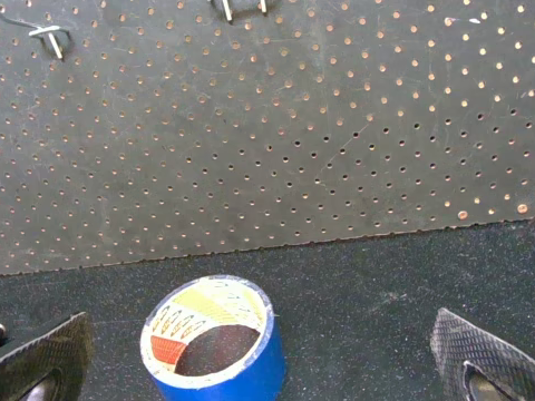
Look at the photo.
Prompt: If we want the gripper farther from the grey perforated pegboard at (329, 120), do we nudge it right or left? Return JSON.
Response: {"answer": "left"}

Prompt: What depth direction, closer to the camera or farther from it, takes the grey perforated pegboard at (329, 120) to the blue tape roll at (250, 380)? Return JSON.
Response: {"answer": "closer"}

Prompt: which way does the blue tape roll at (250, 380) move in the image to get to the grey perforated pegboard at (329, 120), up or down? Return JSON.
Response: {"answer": "up"}

